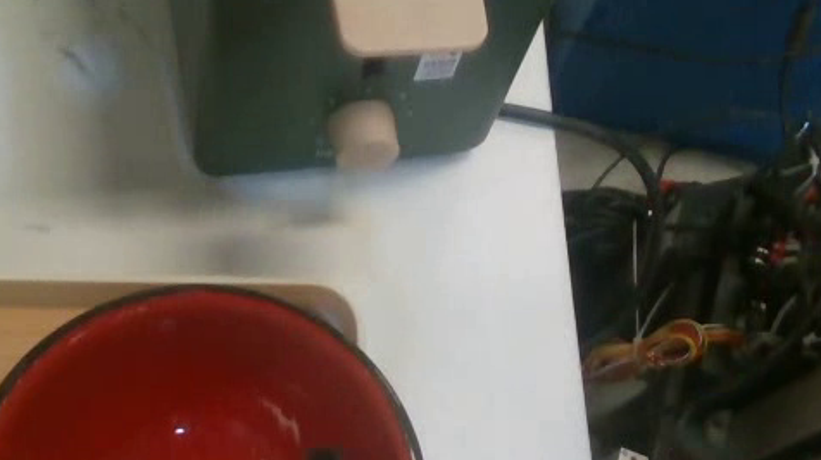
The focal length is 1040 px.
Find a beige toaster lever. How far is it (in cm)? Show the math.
Location: (406, 16)
Opposite edges: (332, 11), (484, 0)
Size in pixels = √((484 - 332)² + (11 - 0)²) = 152 px
True size ≈ 5.0 cm
Depth = focal length × true size / size in pixels = 1040 × 5.0 / 152 = 34.2 cm
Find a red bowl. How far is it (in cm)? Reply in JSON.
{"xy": [152, 431], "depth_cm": 40.2}
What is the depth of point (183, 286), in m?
0.378
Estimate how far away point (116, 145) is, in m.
0.470
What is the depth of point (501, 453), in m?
0.437
